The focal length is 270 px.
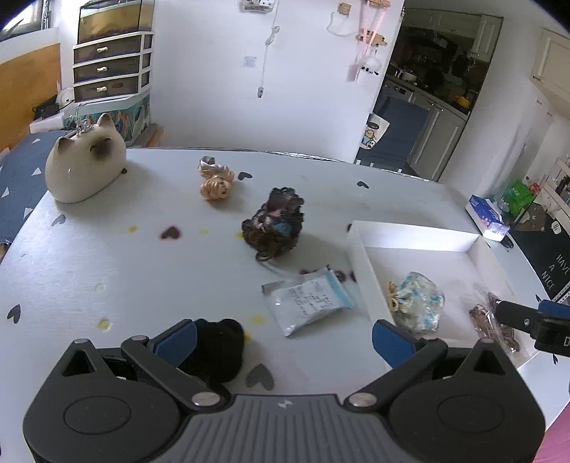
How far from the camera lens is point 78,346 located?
0.073 meters

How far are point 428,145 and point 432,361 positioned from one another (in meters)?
2.665

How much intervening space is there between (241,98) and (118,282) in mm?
1166

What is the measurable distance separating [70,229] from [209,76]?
3.496 ft

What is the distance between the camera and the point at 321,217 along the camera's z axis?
442 mm

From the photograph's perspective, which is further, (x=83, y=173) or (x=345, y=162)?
(x=345, y=162)

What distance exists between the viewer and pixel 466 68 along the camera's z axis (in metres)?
1.713

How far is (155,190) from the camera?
41.2cm

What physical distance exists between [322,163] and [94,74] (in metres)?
1.024

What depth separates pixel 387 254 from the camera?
1.334 feet

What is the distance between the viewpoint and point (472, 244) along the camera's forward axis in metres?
0.453

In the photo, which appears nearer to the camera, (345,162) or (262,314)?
(262,314)

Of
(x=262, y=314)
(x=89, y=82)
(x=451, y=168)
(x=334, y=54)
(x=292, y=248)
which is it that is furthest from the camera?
(x=451, y=168)

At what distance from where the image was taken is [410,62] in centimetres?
249.5

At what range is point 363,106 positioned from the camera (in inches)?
47.30

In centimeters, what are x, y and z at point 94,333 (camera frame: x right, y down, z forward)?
(-21.1, 8.1, 23.3)

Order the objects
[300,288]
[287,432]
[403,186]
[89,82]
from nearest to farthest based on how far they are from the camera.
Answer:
[287,432], [300,288], [403,186], [89,82]

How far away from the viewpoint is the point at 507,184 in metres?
1.497

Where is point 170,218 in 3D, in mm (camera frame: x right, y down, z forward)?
(-173, -64, 374)

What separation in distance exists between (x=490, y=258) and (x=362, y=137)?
1.211 m

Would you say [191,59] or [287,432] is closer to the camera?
[287,432]

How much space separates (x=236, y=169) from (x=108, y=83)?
85.7 centimetres

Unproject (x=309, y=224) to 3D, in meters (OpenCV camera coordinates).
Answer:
(0.040, -0.057, 0.422)
